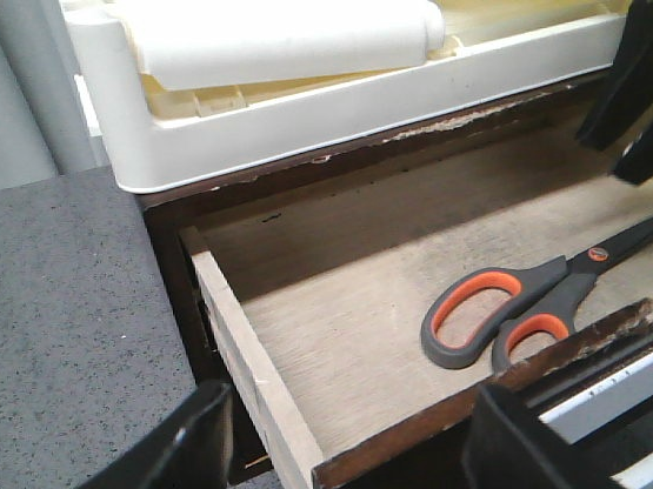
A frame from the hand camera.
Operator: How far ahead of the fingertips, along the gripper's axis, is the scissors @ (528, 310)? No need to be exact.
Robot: approximately 18 centimeters
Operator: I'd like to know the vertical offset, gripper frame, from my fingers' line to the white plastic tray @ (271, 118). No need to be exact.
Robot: up by 4 centimeters
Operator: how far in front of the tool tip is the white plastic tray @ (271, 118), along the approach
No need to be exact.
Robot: approximately 17 centimeters
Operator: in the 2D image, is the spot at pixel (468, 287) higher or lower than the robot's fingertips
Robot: higher
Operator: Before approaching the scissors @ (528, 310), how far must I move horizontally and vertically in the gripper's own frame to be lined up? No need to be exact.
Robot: right by 10 centimeters, then down by 6 centimeters
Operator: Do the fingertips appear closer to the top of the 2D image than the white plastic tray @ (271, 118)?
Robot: no
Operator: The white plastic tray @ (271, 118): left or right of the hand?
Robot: left
